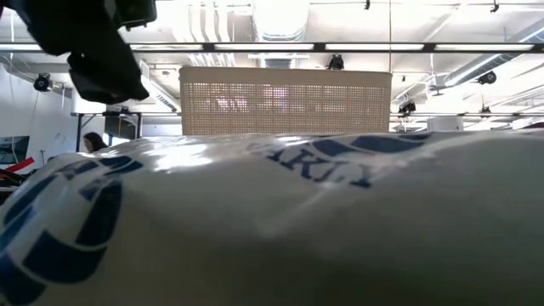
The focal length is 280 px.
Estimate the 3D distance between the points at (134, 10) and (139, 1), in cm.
1.1
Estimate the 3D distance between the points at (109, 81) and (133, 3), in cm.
9.5
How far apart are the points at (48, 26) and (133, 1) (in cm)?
9.4
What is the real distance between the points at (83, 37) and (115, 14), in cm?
9.1
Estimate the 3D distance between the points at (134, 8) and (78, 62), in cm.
7.8
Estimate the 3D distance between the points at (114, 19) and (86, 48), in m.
0.094
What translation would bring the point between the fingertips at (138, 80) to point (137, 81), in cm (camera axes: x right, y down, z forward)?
-0.8, -0.3, 1.5
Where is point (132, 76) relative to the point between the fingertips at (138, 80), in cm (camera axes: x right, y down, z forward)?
-1.3, -0.7, 1.7
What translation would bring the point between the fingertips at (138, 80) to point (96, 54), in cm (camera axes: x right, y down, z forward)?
-2.4, -1.5, -1.6
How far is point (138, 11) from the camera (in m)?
0.284
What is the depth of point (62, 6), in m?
0.206
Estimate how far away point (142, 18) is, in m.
0.290
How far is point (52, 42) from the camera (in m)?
0.246
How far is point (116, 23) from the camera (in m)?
0.282
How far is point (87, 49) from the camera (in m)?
0.208
